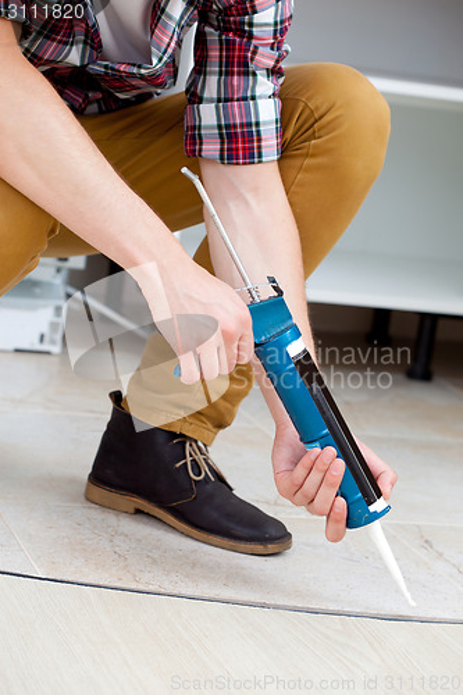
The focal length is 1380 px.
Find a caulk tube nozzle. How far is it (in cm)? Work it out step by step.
Location: (388, 558)
Edges: (373, 521), (413, 606)
Span in pixels = sqrt((413 - 373)^2 + (606 - 521)^2) = 94 px
Real span ≈ 9.7 cm
Distance = focal length * real span / span in pixels = 1380 * 9.7 / 94 = 142.4 cm
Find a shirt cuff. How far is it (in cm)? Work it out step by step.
Location: (234, 131)
Edges: (185, 132), (280, 129)
Span in pixels = sqrt((280 - 185)^2 + (132 - 129)^2) = 95 px
Real span ≈ 10.8 cm
Distance = focal length * real span / span in pixels = 1380 * 10.8 / 95 = 156.9 cm
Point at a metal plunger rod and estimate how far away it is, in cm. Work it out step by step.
Location: (221, 231)
Edges: (185, 167), (257, 300)
Span in pixels = sqrt((257 - 185)^2 + (300 - 167)^2) = 151 px
Real span ≈ 15.3 cm
Distance = focal length * real span / span in pixels = 1380 * 15.3 / 151 = 139.8 cm
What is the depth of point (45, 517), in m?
1.641
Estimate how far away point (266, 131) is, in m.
1.588
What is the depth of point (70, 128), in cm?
138.6
